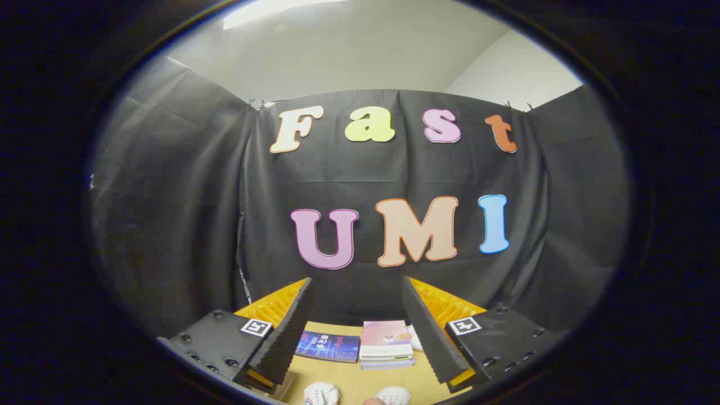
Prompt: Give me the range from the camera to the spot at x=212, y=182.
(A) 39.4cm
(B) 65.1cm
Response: B

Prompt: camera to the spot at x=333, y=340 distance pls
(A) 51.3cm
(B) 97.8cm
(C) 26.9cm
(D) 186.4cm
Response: A

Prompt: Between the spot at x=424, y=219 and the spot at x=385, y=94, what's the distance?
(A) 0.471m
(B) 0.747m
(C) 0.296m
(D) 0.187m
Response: B

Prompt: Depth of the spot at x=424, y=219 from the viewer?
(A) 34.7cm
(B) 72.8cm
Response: B

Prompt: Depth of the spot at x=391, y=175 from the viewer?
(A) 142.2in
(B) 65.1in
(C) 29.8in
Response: C

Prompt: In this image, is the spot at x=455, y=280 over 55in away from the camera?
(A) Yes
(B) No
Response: B

